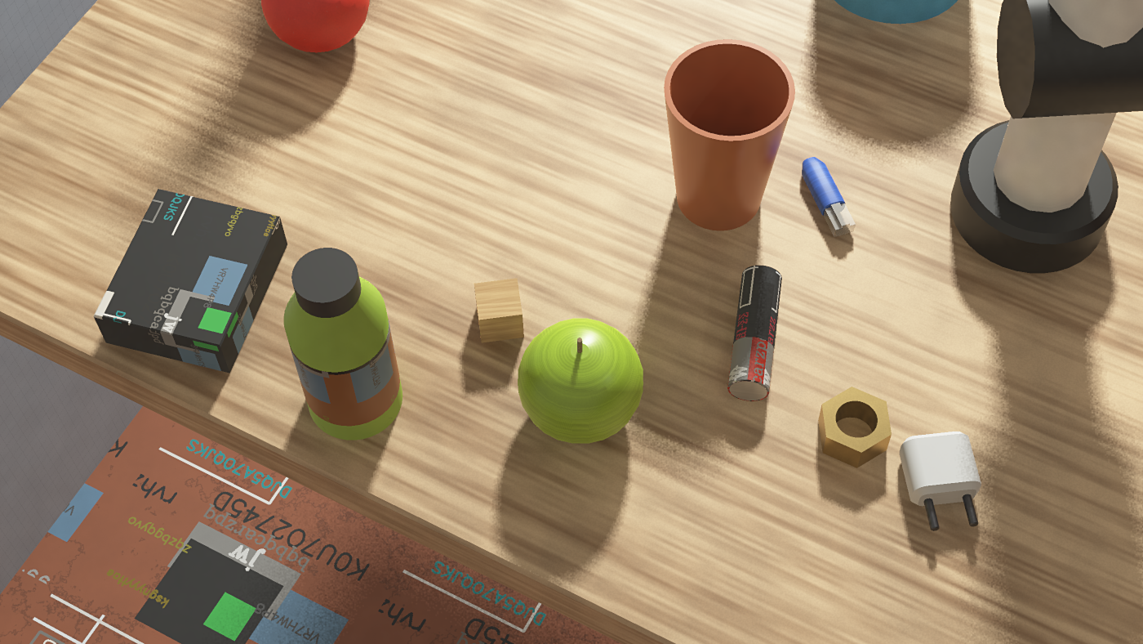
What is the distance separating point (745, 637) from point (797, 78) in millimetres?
342

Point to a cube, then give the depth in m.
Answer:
(499, 310), 0.864 m

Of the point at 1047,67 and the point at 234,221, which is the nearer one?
the point at 1047,67

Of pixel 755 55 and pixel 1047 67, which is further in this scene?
pixel 755 55

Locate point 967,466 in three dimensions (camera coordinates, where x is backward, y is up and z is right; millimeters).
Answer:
(-817, -70, 191)

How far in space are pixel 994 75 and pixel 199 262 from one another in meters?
0.46

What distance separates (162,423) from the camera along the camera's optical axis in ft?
6.04

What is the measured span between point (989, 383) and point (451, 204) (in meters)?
0.30

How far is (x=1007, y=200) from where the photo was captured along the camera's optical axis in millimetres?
880

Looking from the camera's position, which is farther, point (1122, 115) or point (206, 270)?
point (1122, 115)

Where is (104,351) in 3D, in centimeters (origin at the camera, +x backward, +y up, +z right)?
(-88.1, -1.5, -24.3)

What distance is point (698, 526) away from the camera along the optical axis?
0.82 meters

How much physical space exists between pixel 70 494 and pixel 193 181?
942mm

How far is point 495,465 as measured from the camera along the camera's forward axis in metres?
0.84

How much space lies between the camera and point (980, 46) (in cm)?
98.1

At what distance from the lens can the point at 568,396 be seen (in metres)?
0.81

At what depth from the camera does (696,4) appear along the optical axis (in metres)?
1.00

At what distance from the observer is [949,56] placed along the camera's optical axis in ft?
3.21

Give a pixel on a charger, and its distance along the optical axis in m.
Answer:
(940,472), 0.815 m
